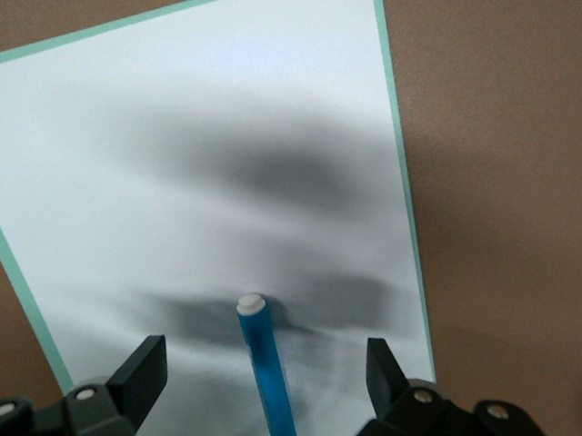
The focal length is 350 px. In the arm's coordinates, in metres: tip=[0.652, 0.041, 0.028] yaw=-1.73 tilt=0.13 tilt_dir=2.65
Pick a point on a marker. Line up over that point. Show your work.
Marker: at (265, 368)
Spot straight below the gripper: (274, 323)
Gap right in the image: about -0.005 m
Gap up in the image: about -0.024 m
Image right, in the arm's axes = (cos(yaw), sin(yaw)) = (cos(-1.73), sin(-1.73)) = (-0.159, -0.987)
Image up, in the arm's axes = (-sin(yaw), cos(yaw)) = (0.987, -0.159)
Move = gap right * image right + gap up * image up = -0.005 * (-0.159, -0.987) + (-0.024) * (0.987, -0.159) = (-0.023, 0.009) m
New position = tip + move = (0.652, 0.041) + (-0.023, 0.009) = (0.629, 0.050) m
Length of the move = sqrt((-0.023)^2 + 0.009^2) = 0.025 m
Already lined up (within 0.02 m)? 0.025 >= 0.02, so no
